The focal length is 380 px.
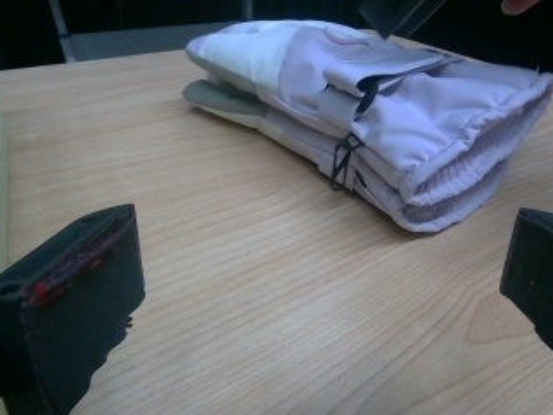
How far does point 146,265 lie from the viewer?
0.180m

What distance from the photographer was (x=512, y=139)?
20.1 cm

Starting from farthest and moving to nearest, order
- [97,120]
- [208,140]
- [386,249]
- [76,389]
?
1. [97,120]
2. [208,140]
3. [386,249]
4. [76,389]

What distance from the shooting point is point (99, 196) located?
0.224 meters

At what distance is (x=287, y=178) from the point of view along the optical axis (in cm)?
24.2

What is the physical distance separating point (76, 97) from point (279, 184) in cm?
23.4

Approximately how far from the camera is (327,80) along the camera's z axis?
0.207m

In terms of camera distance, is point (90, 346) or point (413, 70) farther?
point (413, 70)

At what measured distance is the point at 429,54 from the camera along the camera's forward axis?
0.713 feet

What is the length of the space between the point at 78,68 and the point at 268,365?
0.415m

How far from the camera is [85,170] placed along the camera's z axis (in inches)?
9.73

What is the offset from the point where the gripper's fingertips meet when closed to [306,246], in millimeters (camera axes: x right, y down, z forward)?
(3, 12, 78)

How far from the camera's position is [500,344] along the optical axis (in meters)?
0.146

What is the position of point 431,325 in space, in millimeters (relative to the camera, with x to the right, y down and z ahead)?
(64, 49, 153)

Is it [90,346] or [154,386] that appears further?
[154,386]

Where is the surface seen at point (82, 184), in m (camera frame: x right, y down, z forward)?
(-0.120, -0.014, 0.235)

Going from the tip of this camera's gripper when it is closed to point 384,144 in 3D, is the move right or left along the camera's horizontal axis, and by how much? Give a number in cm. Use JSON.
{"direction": "right", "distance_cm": 4.0}

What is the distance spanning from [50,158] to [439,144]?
0.247 m

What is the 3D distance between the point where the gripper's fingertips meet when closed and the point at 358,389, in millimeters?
62

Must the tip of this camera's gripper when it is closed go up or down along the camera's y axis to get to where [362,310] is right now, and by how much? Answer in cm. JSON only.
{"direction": "down", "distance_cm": 3.6}

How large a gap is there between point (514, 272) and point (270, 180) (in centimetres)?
16.9

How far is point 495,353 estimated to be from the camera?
0.468 feet

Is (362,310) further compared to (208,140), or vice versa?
(208,140)

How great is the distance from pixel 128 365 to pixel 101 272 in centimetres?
8.4

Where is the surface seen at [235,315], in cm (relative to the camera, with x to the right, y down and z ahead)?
(-1.7, 4.5, 15.7)

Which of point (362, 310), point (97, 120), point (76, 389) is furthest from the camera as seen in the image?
point (97, 120)

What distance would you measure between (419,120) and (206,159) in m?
0.141
